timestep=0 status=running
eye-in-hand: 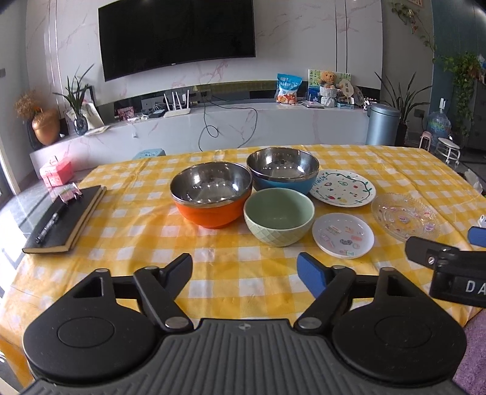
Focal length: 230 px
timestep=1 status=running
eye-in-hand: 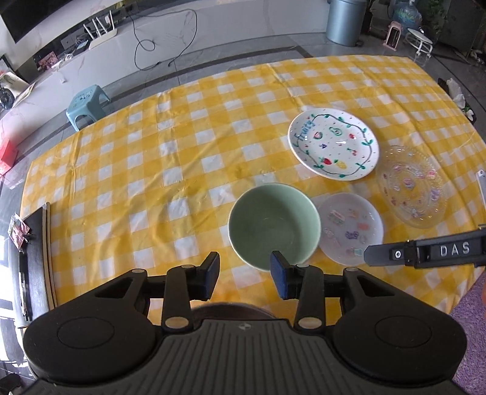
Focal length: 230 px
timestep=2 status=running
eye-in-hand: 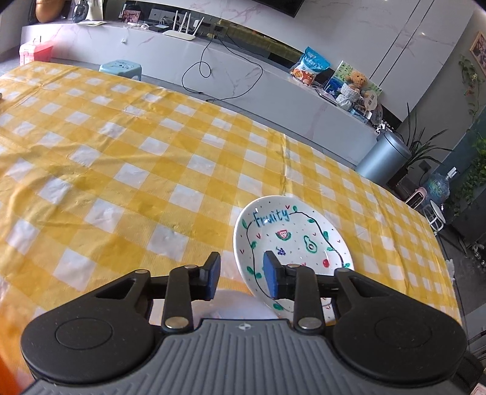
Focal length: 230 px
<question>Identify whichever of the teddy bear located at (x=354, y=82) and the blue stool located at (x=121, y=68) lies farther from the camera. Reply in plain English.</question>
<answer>The teddy bear lies farther out.</answer>
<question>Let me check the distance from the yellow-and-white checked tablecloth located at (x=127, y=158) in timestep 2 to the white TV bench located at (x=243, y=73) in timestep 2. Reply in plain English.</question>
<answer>approx 1.24 m</answer>
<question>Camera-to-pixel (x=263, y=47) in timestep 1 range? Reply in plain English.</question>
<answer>1.20 m from the camera.</answer>
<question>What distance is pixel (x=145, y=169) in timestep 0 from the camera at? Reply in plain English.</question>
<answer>Roughly 0.57 m from the viewpoint.</answer>
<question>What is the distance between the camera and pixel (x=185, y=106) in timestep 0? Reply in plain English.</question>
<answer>The depth is 1.66 m.</answer>
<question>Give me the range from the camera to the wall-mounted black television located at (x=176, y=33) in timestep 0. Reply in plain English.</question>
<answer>That's 1.29 m.</answer>
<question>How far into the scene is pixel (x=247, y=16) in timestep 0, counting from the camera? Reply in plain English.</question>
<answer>That's 1.25 m.</answer>
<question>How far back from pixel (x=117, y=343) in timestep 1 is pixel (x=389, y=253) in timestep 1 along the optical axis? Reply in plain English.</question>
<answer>0.12 m farther.</answer>
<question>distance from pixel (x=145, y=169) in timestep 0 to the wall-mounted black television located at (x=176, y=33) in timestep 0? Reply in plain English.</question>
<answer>About 1.39 m apart.</answer>
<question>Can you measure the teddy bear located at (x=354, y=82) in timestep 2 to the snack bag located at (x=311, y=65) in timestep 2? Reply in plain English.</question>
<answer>0.33 m or so.</answer>
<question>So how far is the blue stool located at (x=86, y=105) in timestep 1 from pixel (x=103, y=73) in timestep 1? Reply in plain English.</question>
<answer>I'd say 0.39 m.</answer>
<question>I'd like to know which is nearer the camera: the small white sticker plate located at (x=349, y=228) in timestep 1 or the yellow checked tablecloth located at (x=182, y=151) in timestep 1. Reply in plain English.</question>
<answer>The small white sticker plate is nearer the lens.</answer>
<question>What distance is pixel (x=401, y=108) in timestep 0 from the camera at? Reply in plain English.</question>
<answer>Around 1.58 m.</answer>
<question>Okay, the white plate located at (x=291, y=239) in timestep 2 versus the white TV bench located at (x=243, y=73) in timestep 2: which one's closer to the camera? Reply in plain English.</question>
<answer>The white plate is closest.</answer>
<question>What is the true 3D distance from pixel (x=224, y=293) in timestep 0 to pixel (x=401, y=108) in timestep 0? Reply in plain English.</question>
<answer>Approximately 2.20 m.</answer>
